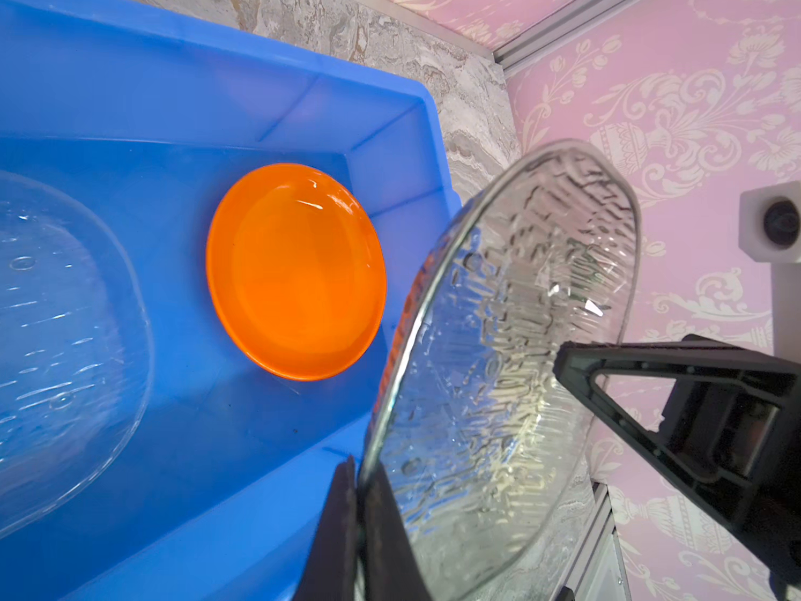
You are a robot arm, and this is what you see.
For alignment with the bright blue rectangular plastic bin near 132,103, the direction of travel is left.
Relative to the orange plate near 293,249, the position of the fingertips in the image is lower.
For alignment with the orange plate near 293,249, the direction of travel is left.
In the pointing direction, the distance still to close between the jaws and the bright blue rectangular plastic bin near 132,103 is 14.0 cm.
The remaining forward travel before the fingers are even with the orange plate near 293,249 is 18.9 cm.
